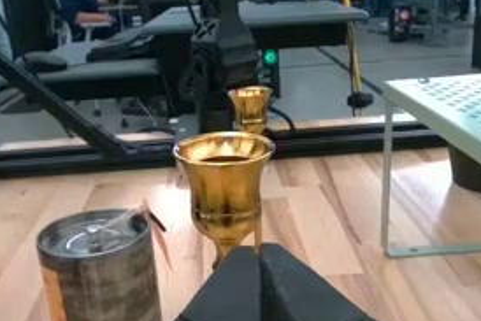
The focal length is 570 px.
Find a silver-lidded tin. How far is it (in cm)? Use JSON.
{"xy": [95, 246], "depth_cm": 35.1}
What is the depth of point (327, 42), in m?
1.14
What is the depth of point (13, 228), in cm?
61.3
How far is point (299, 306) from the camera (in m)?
0.08
